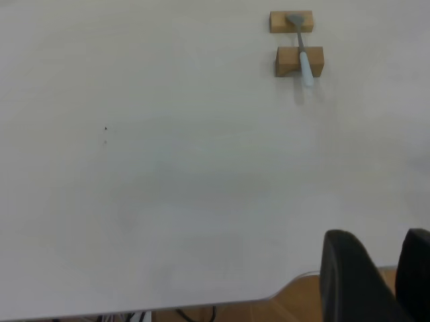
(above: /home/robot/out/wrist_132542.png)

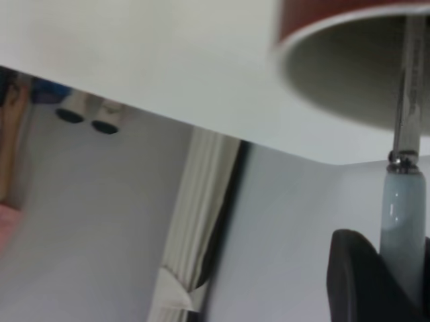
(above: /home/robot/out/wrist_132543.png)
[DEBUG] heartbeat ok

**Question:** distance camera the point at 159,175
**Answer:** 148.6 cm.

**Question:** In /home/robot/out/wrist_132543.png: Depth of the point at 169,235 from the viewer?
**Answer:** 125.4 cm.

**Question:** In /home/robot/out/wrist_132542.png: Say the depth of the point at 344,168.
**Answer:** 52.4 cm.

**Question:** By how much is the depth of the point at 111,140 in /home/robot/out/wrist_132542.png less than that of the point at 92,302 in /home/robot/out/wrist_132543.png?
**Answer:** 84.2 cm.

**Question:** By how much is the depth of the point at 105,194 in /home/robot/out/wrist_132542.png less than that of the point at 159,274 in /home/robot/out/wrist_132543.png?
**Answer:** 73.0 cm.

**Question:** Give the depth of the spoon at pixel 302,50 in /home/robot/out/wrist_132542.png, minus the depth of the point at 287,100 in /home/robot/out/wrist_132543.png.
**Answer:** 11.8 cm.

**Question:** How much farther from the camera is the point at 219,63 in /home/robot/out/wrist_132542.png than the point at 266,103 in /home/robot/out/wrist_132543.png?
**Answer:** 13.5 cm.

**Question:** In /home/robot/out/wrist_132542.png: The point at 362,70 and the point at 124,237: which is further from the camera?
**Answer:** The point at 362,70.

